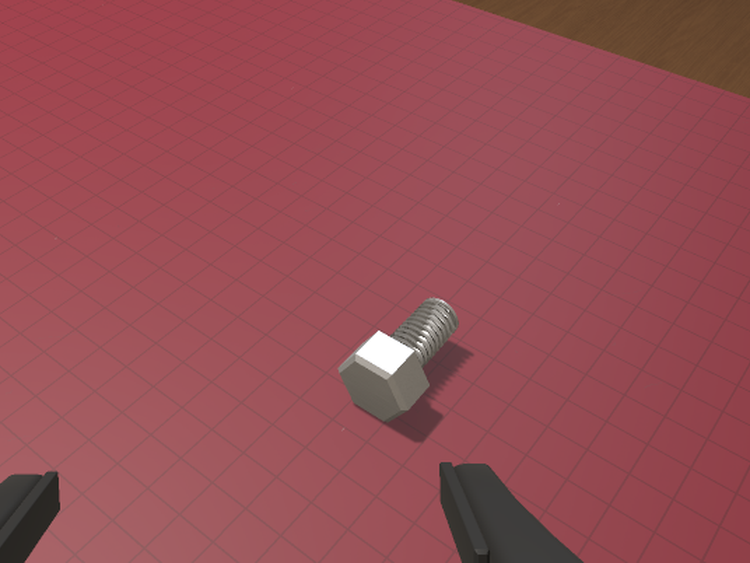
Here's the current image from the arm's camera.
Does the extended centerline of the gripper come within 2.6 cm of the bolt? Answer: Nope
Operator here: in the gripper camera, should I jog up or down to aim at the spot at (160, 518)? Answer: down
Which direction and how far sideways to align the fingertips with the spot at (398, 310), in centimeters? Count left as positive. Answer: -5.3
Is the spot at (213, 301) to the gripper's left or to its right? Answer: left
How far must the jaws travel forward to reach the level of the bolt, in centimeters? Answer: 19.6
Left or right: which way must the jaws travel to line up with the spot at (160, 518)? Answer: left
